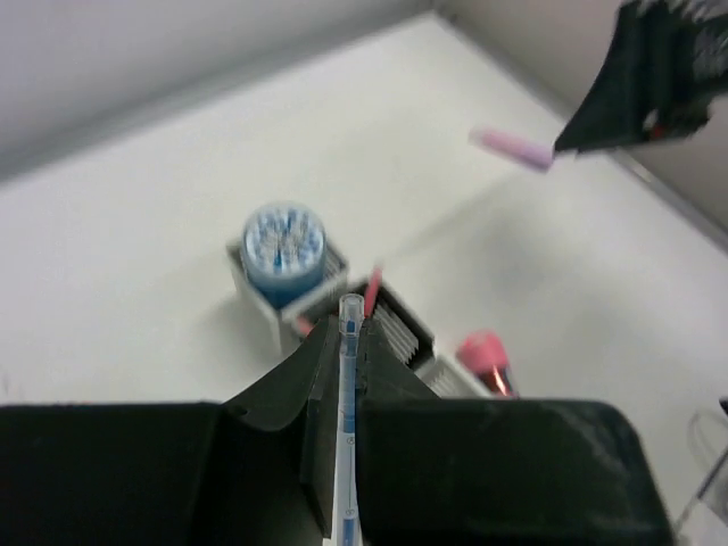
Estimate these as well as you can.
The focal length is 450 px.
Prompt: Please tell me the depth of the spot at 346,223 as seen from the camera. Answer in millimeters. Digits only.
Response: 524

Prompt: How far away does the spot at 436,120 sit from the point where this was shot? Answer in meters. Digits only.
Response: 0.630

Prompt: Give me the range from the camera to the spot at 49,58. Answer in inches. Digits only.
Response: 19.2

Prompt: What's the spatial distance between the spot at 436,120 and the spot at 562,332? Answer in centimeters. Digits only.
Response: 33.6

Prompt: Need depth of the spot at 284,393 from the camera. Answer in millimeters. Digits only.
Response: 84

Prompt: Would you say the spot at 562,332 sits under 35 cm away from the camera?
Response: No.

